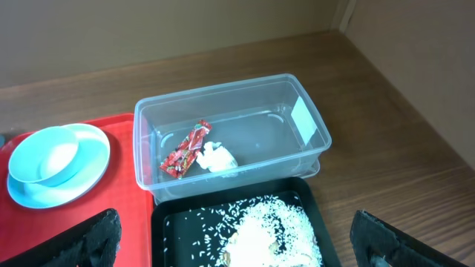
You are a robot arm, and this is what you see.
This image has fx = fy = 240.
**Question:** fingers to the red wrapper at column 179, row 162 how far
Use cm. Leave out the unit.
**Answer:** 38.1

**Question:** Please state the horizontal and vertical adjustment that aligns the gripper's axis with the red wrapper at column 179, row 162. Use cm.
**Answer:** 10.9 to the left; 17.1 down

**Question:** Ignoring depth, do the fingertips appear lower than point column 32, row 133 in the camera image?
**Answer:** yes

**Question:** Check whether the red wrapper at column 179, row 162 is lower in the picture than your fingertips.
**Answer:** no

